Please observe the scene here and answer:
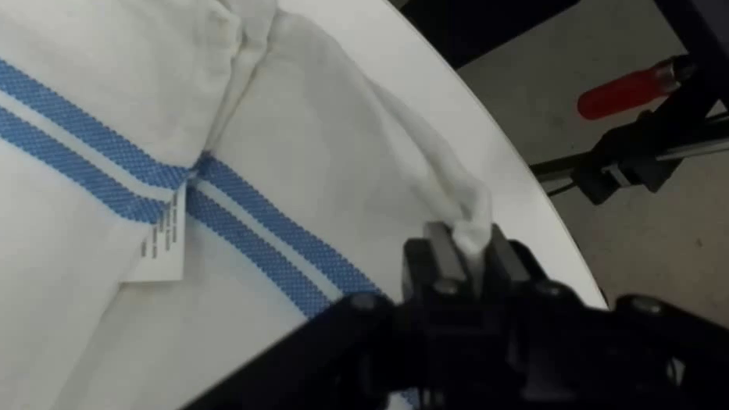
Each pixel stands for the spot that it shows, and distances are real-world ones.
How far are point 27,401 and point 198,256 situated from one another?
0.265 feet

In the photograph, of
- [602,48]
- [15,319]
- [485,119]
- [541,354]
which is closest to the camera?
[541,354]

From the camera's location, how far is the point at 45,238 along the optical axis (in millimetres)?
217

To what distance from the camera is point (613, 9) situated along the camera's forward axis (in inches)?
48.38

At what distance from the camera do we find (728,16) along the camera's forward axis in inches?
9.62

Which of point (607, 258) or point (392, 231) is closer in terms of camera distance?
point (392, 231)

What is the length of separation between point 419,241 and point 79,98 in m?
0.148

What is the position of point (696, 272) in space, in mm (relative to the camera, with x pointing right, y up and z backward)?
(758, -154, -1324)

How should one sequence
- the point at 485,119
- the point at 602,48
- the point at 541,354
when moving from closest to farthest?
the point at 541,354 < the point at 485,119 < the point at 602,48

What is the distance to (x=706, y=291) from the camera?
4.369 ft

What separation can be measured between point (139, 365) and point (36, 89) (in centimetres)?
11.3

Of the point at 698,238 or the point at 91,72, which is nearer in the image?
the point at 91,72

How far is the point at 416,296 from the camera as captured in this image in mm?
132

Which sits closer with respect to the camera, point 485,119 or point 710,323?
point 710,323

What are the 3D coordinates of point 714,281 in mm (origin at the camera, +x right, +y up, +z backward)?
(807, -177, -1338)

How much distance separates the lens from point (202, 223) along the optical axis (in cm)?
23.3

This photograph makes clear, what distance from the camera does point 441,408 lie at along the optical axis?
0.295ft

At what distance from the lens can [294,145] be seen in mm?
227

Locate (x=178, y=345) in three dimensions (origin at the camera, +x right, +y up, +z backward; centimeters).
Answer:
(-7.4, -5.6, -22.8)

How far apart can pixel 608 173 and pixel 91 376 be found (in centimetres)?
26.8

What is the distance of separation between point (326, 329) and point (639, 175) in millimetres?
243

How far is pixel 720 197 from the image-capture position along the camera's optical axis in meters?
1.344
